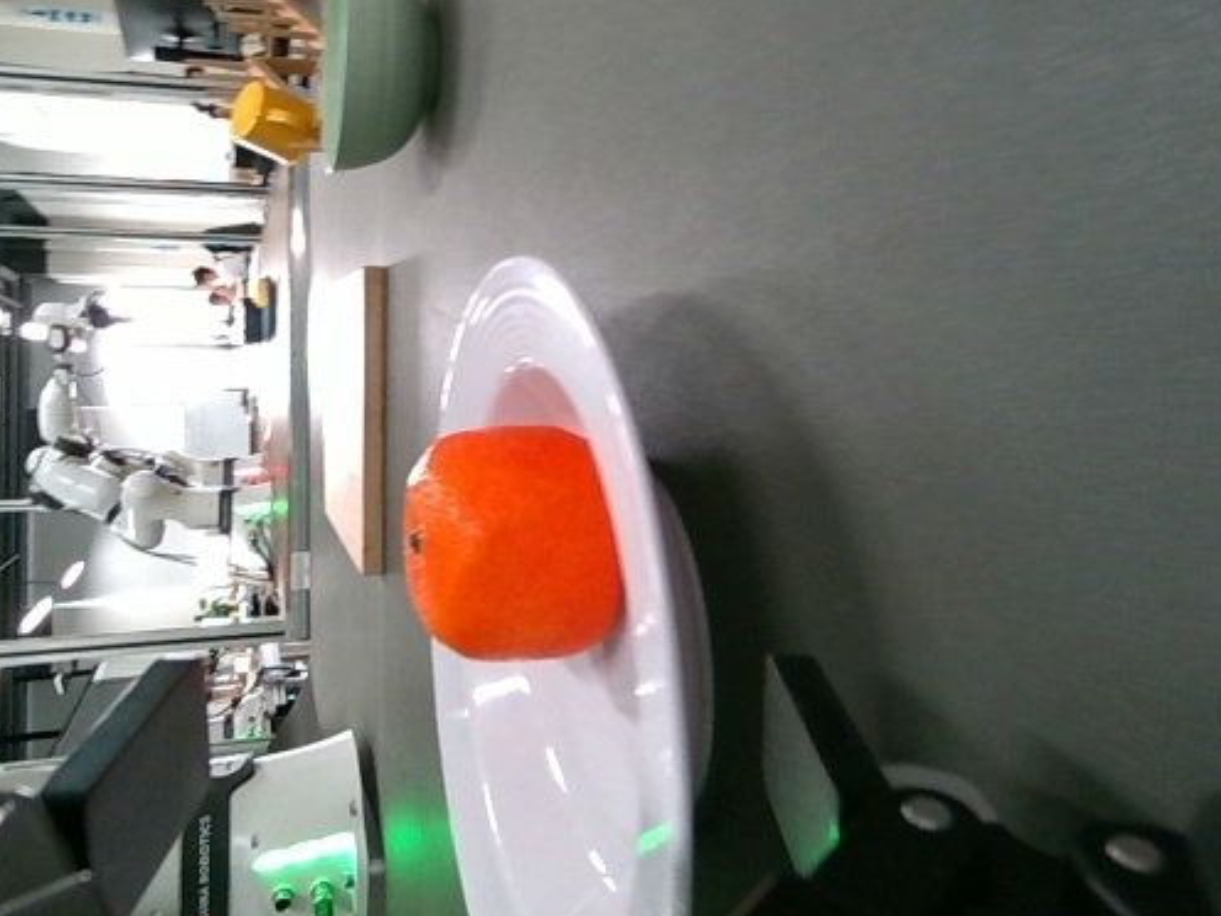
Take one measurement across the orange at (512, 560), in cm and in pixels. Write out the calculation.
True size: about 6.2 cm
Opposite edges: (504, 426), (518, 657)
Size in pixels = sqrt((518 - 504)^2 + (657 - 426)^2) = 231 px
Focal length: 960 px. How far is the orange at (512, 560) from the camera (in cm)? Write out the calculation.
Depth = focal length * true size / size in pixels = 960 * 6.2 / 231 = 25.8 cm
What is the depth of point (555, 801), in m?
0.292
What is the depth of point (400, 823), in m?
0.650
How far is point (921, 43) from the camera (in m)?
0.160
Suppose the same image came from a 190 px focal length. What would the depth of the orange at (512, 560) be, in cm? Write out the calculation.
Depth = focal length * true size / size in pixels = 190 * 6.2 / 231 = 5.1 cm
